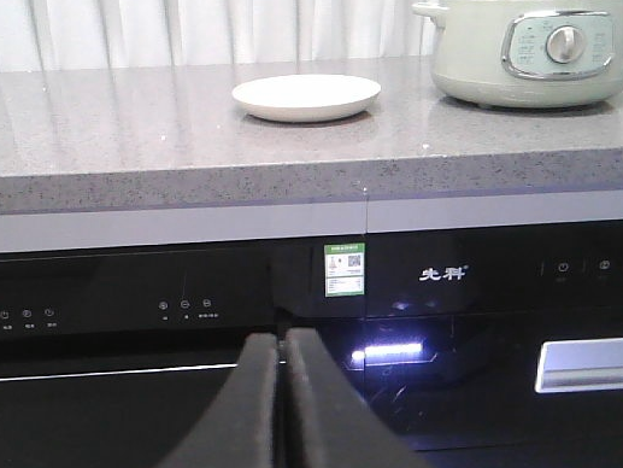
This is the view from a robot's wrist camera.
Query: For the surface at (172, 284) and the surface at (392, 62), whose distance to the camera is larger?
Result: the surface at (392, 62)
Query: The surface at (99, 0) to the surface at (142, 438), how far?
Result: ~81.9 centimetres
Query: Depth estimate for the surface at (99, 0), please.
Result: ~111.7 centimetres
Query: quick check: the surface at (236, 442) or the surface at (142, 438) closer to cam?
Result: the surface at (236, 442)
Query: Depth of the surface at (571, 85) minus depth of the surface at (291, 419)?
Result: ~60.0 centimetres
